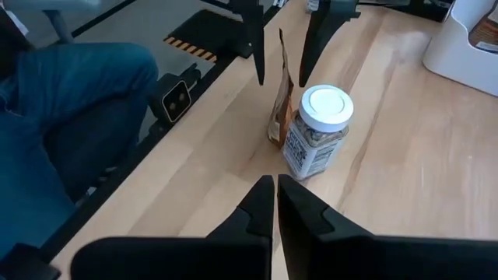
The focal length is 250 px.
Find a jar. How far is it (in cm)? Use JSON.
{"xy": [319, 128], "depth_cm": 21.1}
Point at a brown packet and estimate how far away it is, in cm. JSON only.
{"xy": [275, 138], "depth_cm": 31.0}
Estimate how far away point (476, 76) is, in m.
0.363
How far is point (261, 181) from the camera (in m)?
0.097
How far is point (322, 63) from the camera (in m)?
0.400
